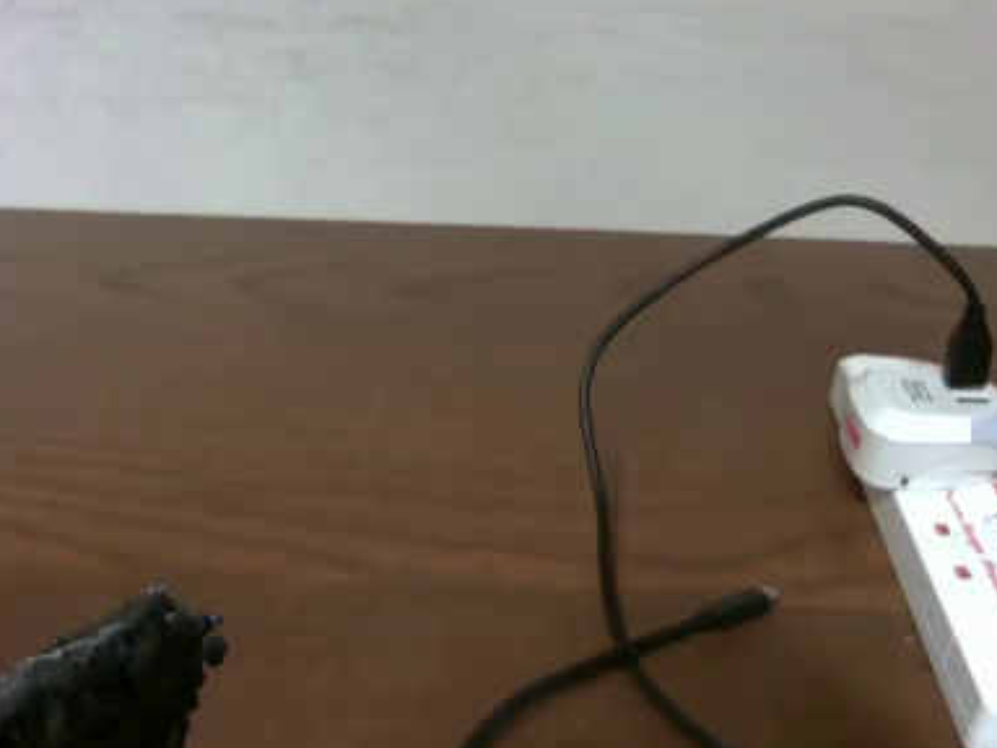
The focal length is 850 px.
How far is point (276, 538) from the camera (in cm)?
33.7
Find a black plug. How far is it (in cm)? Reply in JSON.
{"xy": [969, 351], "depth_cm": 33.6}
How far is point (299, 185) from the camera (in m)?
0.60
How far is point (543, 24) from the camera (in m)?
0.55
